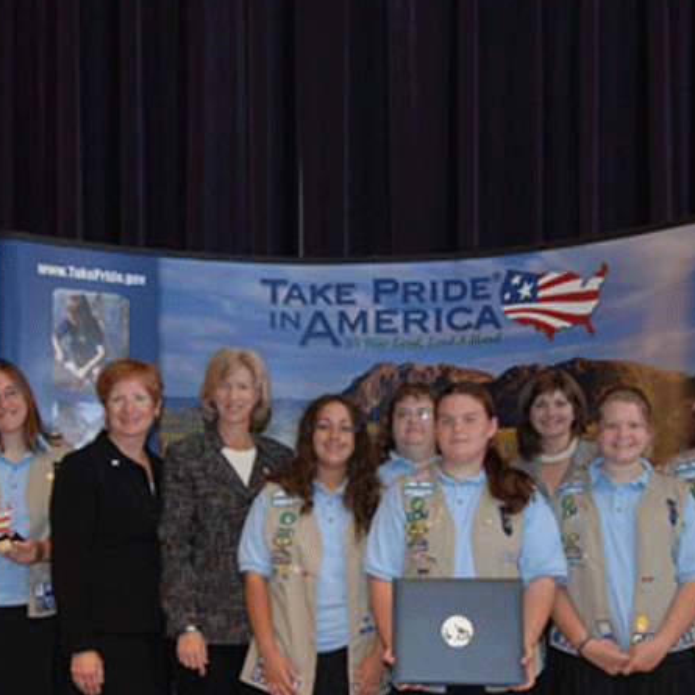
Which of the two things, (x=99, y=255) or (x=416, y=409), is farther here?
(x=99, y=255)

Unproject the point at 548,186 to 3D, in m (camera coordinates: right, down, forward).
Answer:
(1.14, -0.89, 6.46)

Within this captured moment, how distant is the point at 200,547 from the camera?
134 inches

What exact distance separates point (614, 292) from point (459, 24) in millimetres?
2369

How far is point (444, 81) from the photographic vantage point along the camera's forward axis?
6.57 metres

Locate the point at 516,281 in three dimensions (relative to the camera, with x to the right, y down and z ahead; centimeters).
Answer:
(75, -29, 503)

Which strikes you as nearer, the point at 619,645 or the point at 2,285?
the point at 619,645

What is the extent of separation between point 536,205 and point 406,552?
365cm

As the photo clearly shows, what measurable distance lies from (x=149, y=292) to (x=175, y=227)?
57.1 inches

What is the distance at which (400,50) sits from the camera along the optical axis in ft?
21.6

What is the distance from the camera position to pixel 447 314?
5123mm

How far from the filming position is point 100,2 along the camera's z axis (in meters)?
6.62

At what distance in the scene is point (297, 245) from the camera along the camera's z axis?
21.4 ft

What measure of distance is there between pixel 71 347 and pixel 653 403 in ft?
8.11

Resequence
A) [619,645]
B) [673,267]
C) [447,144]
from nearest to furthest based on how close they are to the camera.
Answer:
[619,645]
[673,267]
[447,144]

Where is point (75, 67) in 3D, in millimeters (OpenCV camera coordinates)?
(-1460, -1491, 6449)

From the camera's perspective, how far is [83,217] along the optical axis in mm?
6414

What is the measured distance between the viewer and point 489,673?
9.29 ft

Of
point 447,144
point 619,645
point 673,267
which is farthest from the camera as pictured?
point 447,144

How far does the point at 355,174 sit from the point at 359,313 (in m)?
1.63

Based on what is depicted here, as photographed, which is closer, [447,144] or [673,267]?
[673,267]

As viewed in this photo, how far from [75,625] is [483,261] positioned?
2.58m

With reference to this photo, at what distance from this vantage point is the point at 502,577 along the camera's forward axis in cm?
297
